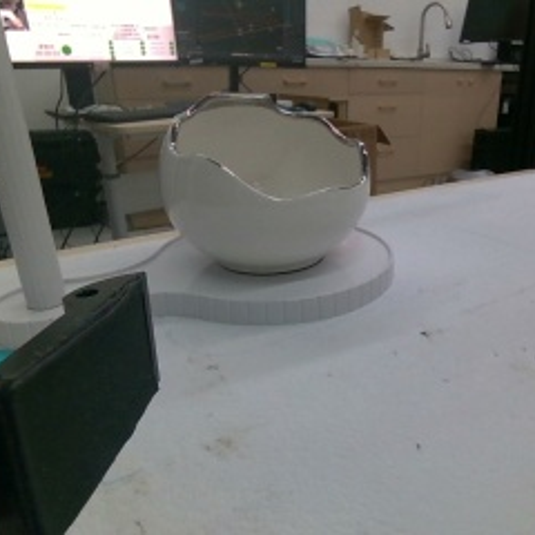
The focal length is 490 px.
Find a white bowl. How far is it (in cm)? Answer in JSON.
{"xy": [261, 170], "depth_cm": 35.8}
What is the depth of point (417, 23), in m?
3.13
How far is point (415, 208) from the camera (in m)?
0.51
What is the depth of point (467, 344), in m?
0.26
